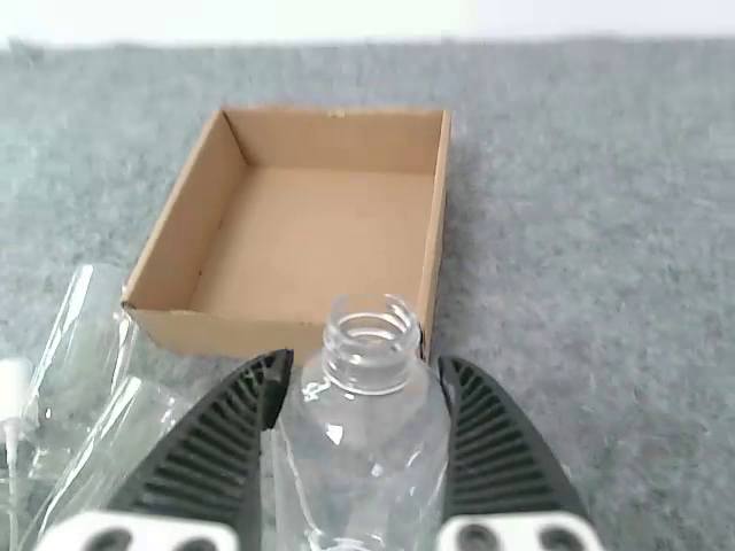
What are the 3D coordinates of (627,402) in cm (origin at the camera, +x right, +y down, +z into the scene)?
(13.0, 6.6, 27.2)

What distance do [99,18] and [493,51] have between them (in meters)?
0.37

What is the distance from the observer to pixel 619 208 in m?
0.35

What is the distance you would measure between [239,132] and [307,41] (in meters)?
0.17

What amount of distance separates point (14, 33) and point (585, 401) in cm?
61.5

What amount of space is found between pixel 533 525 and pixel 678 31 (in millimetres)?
506

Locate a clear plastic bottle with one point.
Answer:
[361,458]

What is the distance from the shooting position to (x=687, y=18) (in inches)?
17.27

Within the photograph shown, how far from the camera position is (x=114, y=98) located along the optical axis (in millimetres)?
476

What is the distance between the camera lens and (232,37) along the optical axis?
0.49 metres

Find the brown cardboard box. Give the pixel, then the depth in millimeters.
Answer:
(326, 229), 354 millimeters

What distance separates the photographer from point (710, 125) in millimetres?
393

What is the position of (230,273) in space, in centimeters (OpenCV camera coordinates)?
(-9.7, -0.2, 33.8)

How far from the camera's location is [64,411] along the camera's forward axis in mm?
293

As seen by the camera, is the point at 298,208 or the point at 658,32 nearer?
the point at 298,208

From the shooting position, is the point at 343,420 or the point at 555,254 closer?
the point at 343,420

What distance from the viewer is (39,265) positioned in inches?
14.29

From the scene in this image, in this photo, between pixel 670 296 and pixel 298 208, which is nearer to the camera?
pixel 670 296

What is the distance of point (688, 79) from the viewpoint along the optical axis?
0.42 meters
